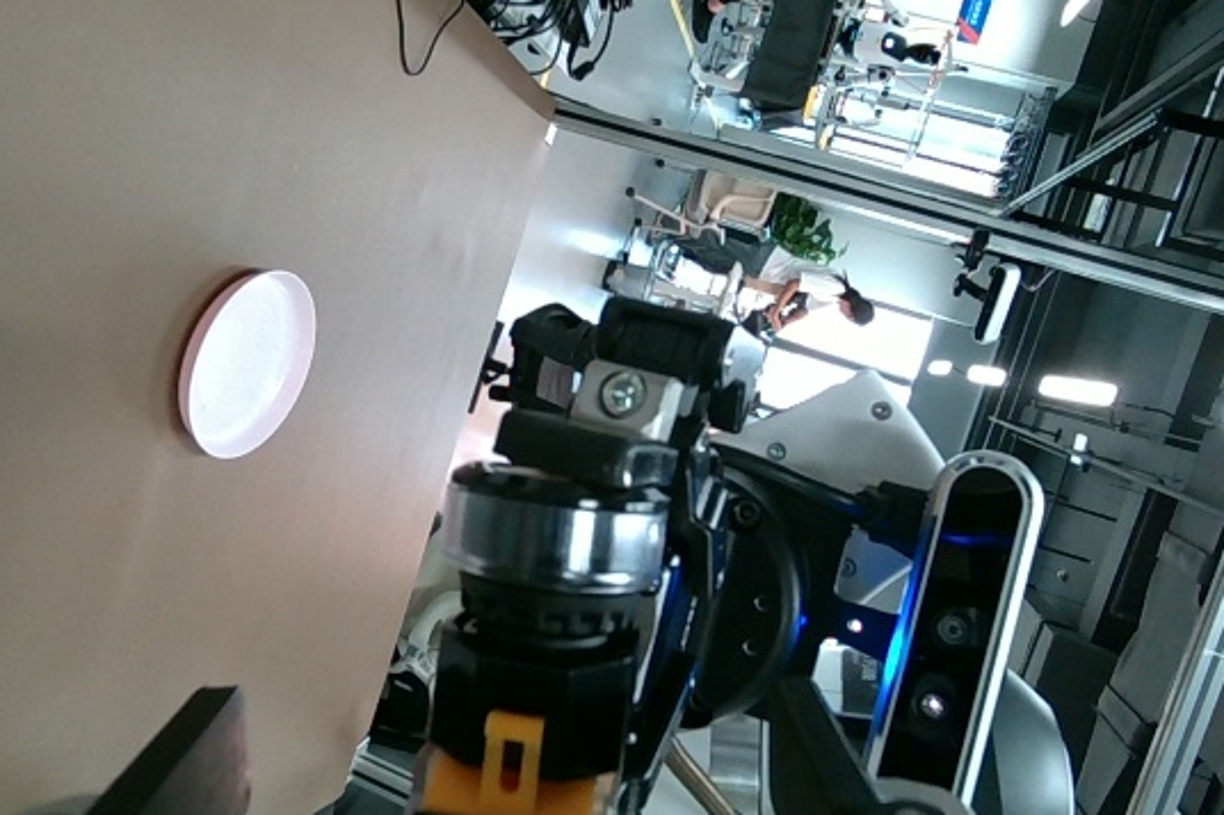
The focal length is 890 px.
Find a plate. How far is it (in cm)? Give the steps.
Position in the image: (250, 350)
Edges: (210, 452), (282, 272)
Size in pixels = sqrt((282 - 210)**2 + (452 - 272)**2) = 194 px
True size ~ 18.3 cm
Depth = focal length * true size / size in pixels = 890 * 18.3 / 194 = 84.0 cm
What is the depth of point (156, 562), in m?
0.815
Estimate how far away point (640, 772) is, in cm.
30.6
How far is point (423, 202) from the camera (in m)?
1.121
